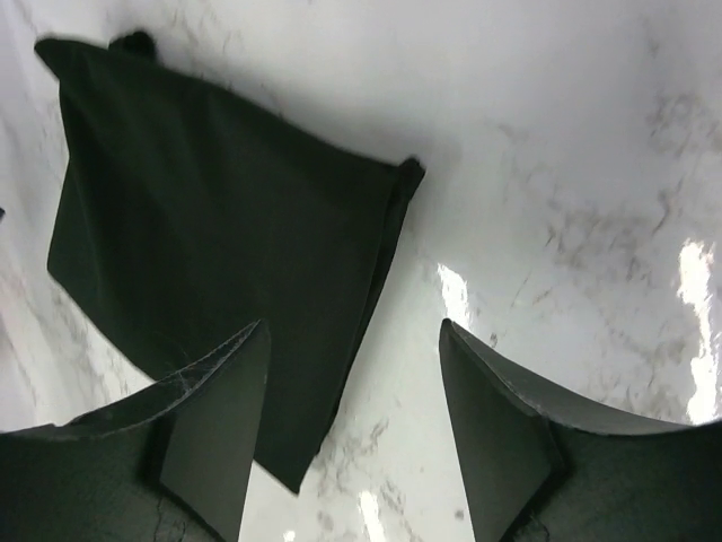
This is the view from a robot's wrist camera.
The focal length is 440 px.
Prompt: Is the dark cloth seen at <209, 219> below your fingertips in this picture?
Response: no

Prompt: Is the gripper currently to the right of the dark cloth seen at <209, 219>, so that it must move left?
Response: yes

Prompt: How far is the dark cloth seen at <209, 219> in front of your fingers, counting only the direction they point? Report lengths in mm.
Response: 90

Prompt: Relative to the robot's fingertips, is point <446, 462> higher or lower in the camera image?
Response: lower

